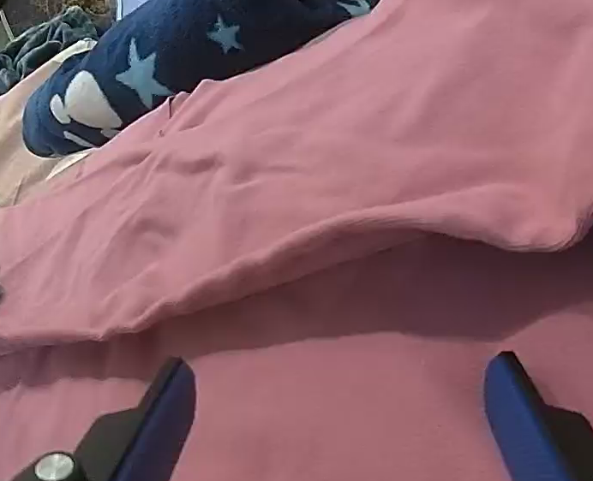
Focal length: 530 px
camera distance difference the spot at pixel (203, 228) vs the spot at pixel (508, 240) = 87 millimeters
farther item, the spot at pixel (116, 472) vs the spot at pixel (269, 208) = The spot at pixel (269, 208)
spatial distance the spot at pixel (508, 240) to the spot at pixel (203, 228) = 120 millimeters
